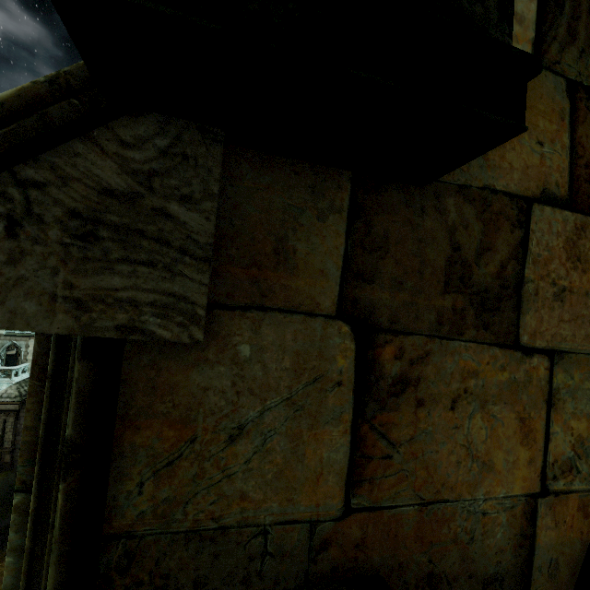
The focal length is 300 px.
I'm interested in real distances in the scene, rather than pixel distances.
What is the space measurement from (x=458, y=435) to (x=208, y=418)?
1.03m

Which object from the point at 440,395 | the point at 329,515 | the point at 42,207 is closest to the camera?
the point at 42,207

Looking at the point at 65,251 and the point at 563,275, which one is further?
the point at 563,275

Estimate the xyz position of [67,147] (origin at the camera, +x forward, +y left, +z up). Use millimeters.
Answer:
(813, 627, 405)

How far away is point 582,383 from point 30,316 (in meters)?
2.23

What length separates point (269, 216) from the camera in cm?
105

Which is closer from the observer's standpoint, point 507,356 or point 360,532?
point 360,532

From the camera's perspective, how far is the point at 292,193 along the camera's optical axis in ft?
3.51

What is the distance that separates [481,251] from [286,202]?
35.1 inches

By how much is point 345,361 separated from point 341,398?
0.14m

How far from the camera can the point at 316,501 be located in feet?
3.51

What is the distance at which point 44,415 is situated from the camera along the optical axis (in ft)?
2.99

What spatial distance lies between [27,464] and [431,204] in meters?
1.71

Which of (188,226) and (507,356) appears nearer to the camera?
(188,226)

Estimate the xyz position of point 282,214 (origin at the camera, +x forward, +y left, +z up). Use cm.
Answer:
(106, 4, 29)

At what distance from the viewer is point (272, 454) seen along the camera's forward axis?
103cm

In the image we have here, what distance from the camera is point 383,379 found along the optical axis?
1.15 meters

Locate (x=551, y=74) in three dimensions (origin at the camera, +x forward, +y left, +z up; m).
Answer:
(1.43, -1.24, 1.07)

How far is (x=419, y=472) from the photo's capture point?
3.90 feet

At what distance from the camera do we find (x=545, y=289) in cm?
139

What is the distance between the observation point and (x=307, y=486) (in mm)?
1062

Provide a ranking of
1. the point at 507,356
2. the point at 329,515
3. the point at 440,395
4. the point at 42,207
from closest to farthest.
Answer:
the point at 42,207
the point at 329,515
the point at 440,395
the point at 507,356

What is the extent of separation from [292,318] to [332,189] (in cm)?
51
